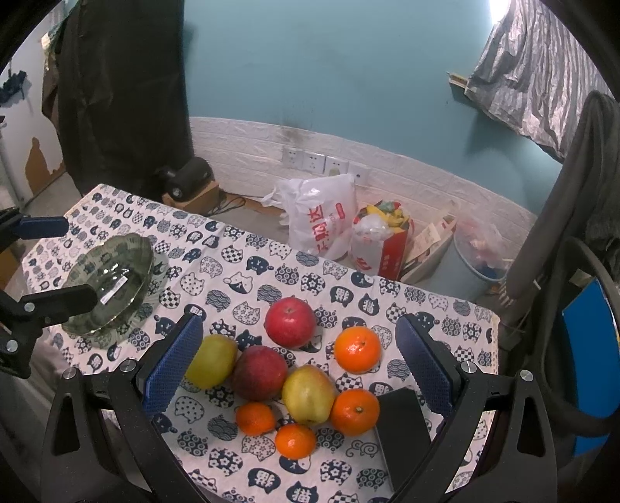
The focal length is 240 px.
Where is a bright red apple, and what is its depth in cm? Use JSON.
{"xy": [290, 322], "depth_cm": 29.8}
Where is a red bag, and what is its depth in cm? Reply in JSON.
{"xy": [384, 244], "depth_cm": 66.1}
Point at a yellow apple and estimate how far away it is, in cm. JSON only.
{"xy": [211, 362], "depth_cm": 24.9}
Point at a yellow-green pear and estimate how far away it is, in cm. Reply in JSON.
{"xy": [308, 395], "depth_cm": 23.2}
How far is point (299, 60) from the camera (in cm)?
59.5
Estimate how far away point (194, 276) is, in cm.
37.5
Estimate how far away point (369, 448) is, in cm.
22.7
